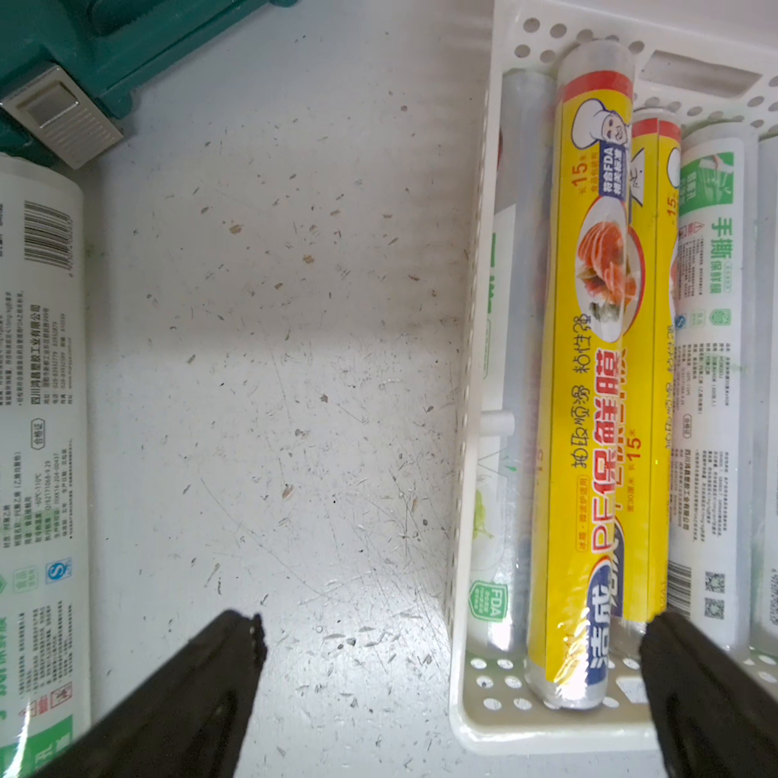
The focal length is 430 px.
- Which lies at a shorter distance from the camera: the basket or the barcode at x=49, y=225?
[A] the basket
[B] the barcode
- [B]
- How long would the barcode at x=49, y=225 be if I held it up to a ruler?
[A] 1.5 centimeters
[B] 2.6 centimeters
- [B]
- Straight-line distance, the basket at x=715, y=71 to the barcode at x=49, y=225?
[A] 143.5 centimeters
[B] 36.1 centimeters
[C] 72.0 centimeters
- [B]
